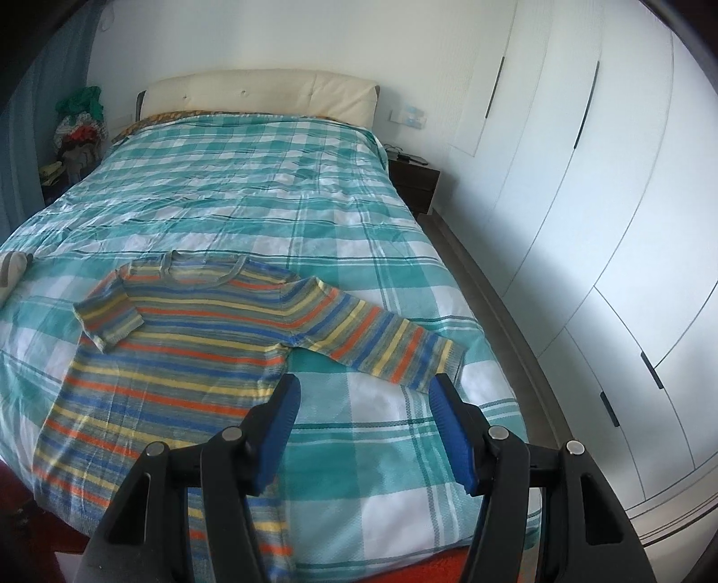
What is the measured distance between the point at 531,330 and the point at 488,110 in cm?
134.2

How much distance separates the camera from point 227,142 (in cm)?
112.0

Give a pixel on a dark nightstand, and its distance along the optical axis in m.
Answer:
[413, 180], 1.580 m

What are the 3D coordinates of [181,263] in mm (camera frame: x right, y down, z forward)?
(-354, -86, 451)

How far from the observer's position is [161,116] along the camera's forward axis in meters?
1.059

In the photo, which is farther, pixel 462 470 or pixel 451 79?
pixel 451 79

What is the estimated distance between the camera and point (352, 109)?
1.364m

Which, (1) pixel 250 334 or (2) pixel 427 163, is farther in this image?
(2) pixel 427 163

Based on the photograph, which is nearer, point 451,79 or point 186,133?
point 186,133

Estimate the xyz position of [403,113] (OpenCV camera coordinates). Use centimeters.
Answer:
(28.8, -136.4, 157.7)

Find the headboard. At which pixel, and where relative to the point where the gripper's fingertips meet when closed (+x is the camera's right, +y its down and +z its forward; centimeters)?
(260,94), offset (-60.3, -130.5, 106.9)

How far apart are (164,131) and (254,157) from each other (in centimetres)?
74.1

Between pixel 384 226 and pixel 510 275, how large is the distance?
2.848 ft

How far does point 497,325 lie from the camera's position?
1260 millimetres

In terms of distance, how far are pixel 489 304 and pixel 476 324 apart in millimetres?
1023

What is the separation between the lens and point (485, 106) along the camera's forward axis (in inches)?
50.05

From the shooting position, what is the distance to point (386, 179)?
3.508 feet

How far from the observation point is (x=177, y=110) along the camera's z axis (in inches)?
42.89

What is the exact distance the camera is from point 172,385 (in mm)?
278
